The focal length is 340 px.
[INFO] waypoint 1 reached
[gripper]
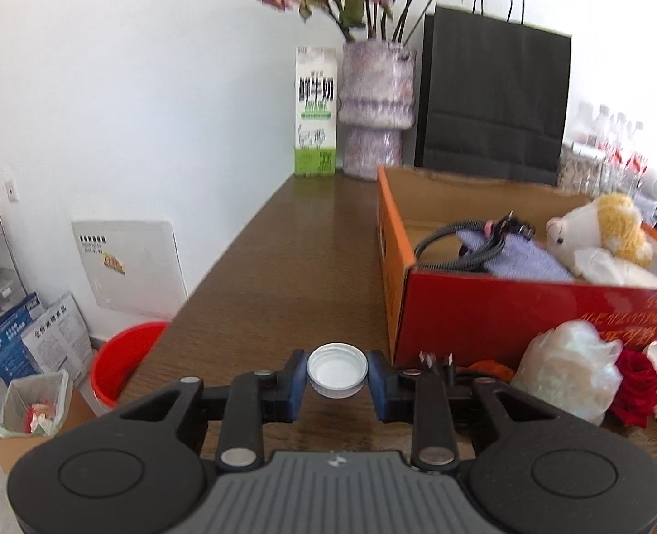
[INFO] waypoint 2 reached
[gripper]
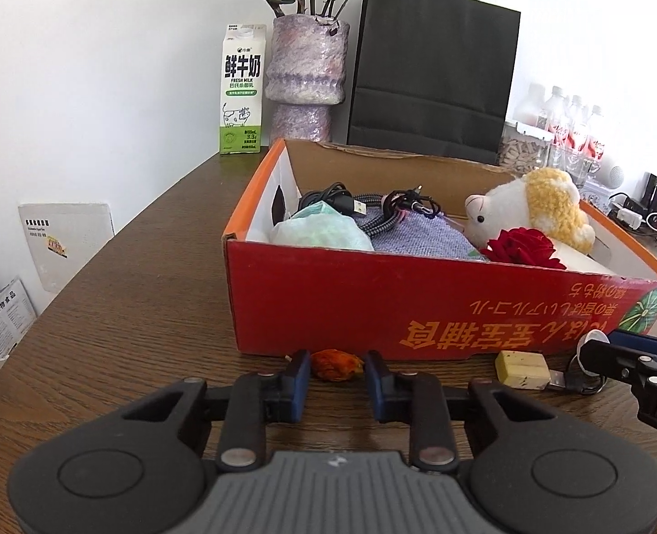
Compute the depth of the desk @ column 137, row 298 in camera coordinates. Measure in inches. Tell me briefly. Looks like 8.3 inches.
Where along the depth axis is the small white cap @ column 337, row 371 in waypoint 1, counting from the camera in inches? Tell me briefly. 5.2 inches.
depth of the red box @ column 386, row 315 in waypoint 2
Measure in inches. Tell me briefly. Roughly 6.3 inches from the viewpoint.
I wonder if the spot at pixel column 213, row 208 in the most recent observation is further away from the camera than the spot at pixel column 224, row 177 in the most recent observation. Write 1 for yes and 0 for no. 0
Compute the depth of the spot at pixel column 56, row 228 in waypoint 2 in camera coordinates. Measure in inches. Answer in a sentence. That's 29.4 inches.
